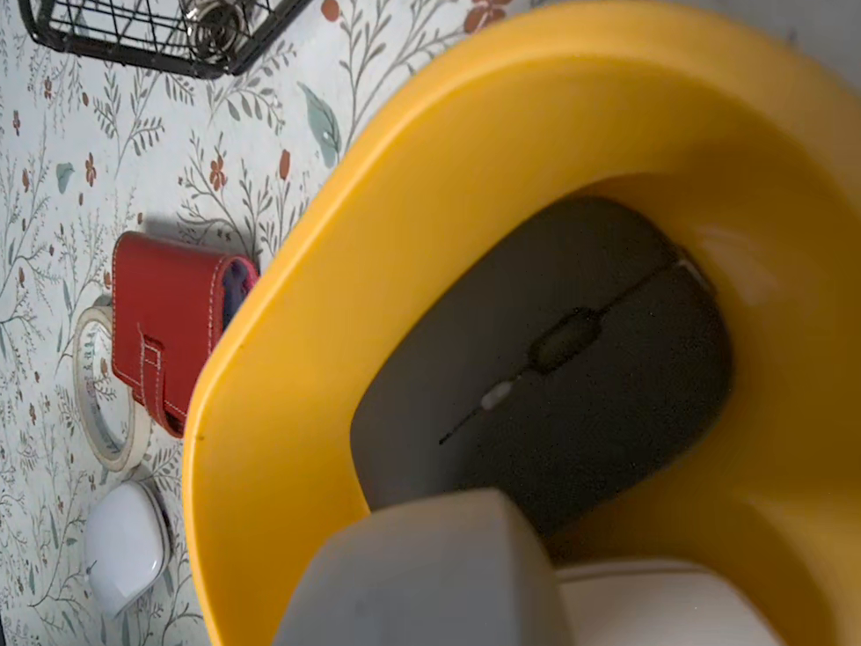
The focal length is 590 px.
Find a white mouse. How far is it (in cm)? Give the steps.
Location: (126, 532)
Edges: (110, 491), (141, 594)
Span in the image = √((141 - 110)² + (594 - 491)²) = 108 px
Physical span ≈ 5.6 cm
Depth = focal length · physical span / span in the image = 590 · 5.6 / 108 = 30.6 cm
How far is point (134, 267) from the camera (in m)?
0.275
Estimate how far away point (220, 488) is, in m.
0.158
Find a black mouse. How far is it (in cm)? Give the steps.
Location: (560, 375)
Edges: (446, 292), (625, 488)
Span in the image = √((625 - 446)² + (488 - 292)²) = 265 px
Physical span ≈ 5.7 cm
Depth = focal length · physical span / span in the image = 590 · 5.7 / 265 = 12.7 cm
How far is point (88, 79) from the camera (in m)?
0.329
